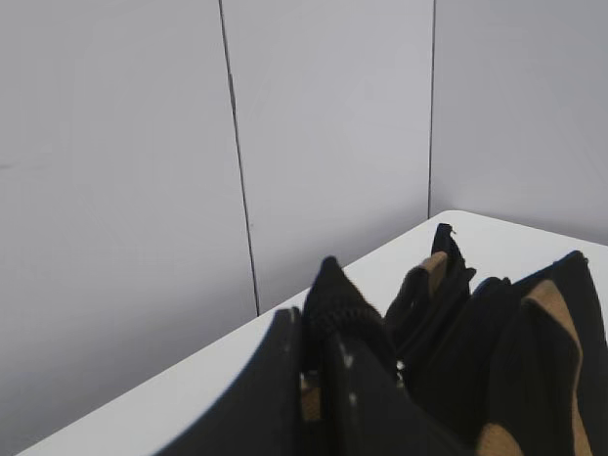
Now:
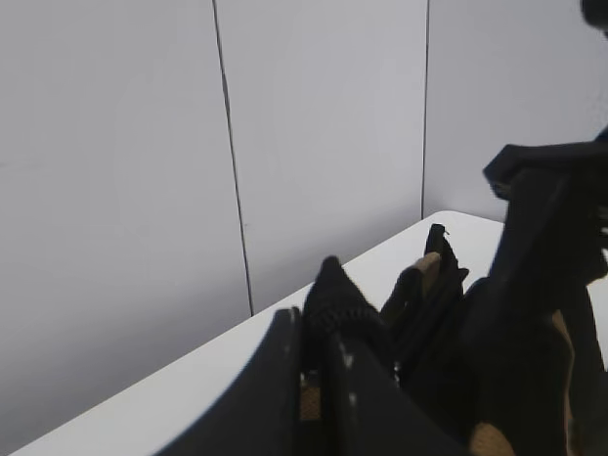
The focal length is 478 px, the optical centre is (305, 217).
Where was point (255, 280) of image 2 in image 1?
[261, 280]
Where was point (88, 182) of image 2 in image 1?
[93, 182]
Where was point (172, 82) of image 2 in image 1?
[177, 82]
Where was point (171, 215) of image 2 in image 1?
[176, 215]
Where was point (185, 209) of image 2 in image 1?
[190, 209]
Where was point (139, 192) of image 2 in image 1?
[144, 192]
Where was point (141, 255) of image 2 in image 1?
[146, 255]
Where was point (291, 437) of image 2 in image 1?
on the gripper
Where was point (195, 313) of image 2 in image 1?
[201, 313]
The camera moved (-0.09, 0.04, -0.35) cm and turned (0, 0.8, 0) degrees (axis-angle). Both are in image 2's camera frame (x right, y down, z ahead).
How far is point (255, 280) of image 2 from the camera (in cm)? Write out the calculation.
In image 1: (261, 280)
Lens distortion: small
Corrected for the turn = (261, 280) rotated by (0, -0.8, 0) degrees = (254, 280)
Parallax in x = 254 - 255 = -1 px, too small to triangulate
Estimated depth ~ 62.8 cm
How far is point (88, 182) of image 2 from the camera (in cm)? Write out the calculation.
In image 1: (93, 182)
Lens distortion: small
Corrected for the turn = (93, 182) rotated by (0, -0.8, 0) degrees = (85, 182)
Parallax in x = 85 - 88 = -3 px, too small to triangulate
Estimated depth ~ 45.5 cm
